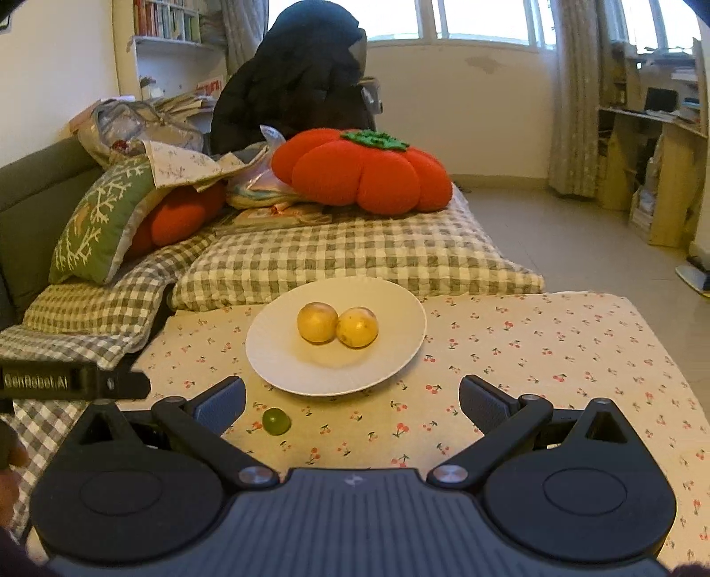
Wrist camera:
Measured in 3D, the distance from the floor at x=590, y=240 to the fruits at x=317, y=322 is 1.68 metres.
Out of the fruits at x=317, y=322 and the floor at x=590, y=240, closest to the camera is the fruits.
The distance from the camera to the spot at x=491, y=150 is 2.07 metres.
